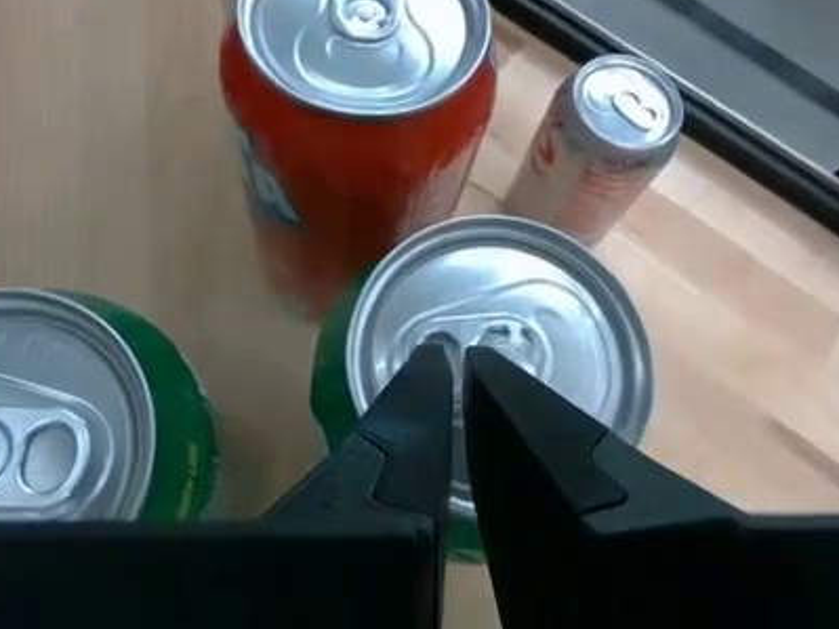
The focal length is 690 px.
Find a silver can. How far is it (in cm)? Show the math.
Location: (604, 144)
Endpoints: (543, 119), (655, 176)
Apparent span = √((655 - 543)² + (176 - 119)²) = 126 px
Physical span ≈ 6.2 cm
Depth = focal length × physical span / apparent span = 690 × 6.2 / 126 = 34.0 cm
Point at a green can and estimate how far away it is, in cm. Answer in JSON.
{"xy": [490, 282], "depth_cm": 12.7}
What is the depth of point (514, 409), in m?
0.08
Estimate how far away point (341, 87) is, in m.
0.14
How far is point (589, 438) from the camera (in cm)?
7.4
